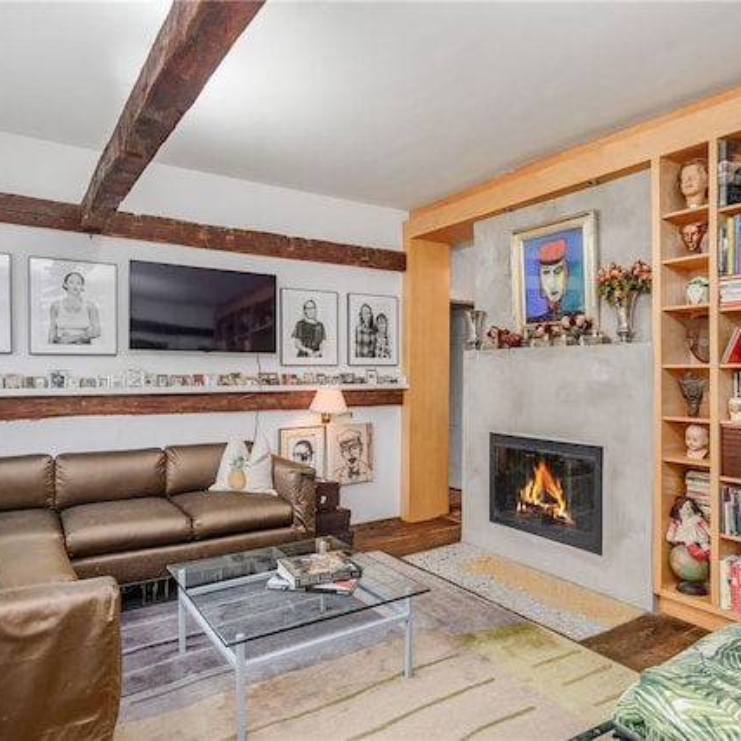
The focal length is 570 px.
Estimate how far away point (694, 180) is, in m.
3.137
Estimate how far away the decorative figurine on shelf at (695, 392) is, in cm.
318.0
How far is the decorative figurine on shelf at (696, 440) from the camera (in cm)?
313.5
